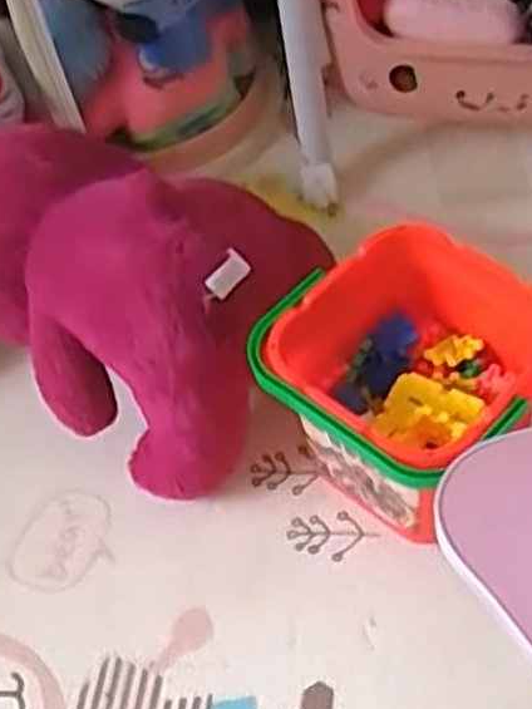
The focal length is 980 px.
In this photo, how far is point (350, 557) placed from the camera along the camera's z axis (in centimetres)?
76.6

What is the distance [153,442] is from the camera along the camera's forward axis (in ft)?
2.51

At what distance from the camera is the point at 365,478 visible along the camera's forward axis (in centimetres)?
72.6

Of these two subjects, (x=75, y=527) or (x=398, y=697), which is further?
(x=75, y=527)

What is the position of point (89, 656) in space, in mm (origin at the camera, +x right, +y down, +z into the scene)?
(-136, 233, 746)

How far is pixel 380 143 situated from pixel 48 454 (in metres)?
0.46

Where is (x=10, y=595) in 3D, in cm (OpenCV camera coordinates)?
(-20.4, 19.4, 78.8)

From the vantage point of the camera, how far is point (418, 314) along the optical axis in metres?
0.77

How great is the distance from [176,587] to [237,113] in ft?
1.67

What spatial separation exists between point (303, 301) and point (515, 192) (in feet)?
1.15

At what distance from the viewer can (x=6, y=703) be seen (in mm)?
739

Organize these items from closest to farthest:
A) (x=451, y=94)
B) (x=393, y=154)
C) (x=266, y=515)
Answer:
(x=266, y=515) → (x=451, y=94) → (x=393, y=154)

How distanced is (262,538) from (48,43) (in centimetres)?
49.2

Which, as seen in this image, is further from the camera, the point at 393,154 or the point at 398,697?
the point at 393,154

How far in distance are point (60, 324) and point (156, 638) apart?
25.0cm

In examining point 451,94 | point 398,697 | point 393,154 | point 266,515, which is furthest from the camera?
point 393,154

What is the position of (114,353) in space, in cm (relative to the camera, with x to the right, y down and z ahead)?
(-11.2, 0.1, 75.5)

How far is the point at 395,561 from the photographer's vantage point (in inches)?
29.66

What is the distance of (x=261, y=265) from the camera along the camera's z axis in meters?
0.74

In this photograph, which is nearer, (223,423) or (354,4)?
(223,423)

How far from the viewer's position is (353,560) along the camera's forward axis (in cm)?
76.5

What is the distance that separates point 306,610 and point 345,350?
20.4cm

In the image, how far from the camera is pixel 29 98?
0.96m
